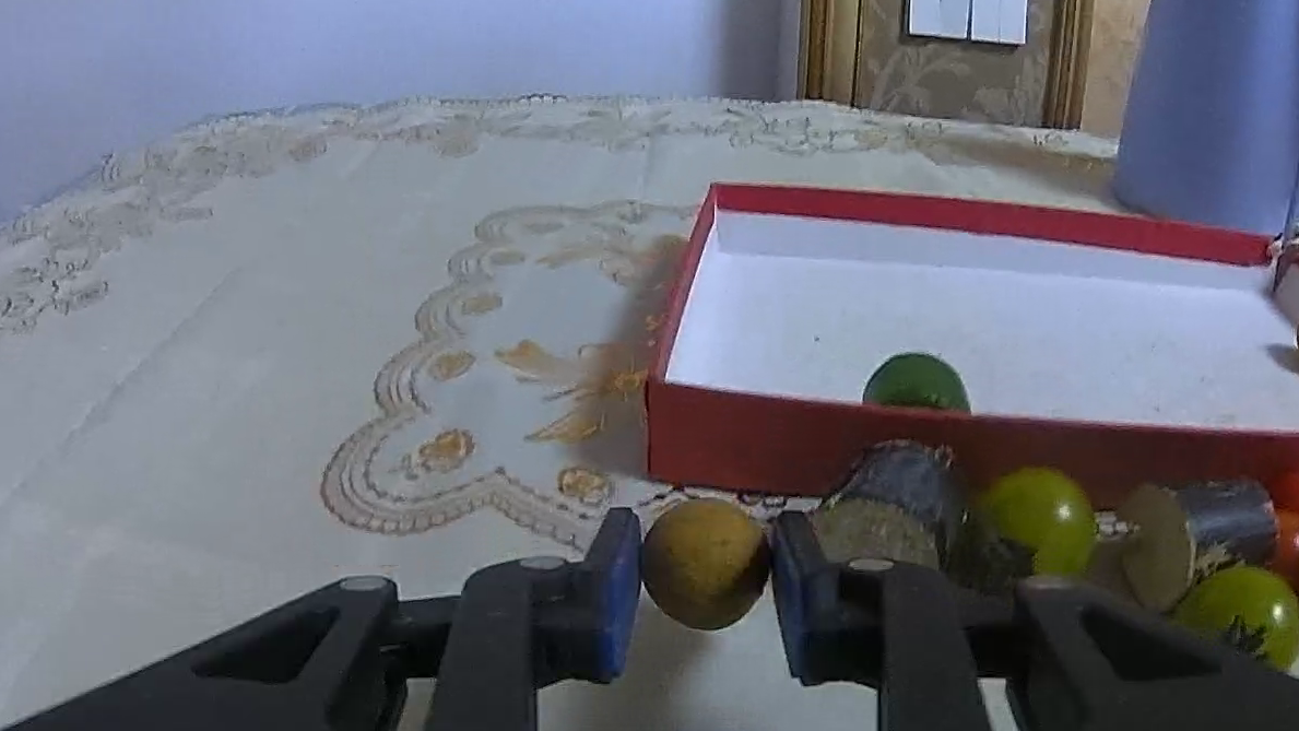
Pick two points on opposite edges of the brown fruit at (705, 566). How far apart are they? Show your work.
Physical span ≈ 2.3 cm
Edges: (705, 498), (705, 631)
Span in the image = 631 − 498 = 133 px
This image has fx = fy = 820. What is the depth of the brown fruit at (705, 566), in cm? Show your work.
Distance = focal length × physical span ÷ span in the image = 820 × 2.3 ÷ 133 = 14.2 cm
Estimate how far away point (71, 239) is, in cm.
39.5
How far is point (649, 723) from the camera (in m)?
0.155
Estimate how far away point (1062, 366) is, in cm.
29.6
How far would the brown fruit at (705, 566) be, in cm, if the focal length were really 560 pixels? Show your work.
Distance = focal length × physical span ÷ span in the image = 560 × 2.3 ÷ 133 = 9.7 cm
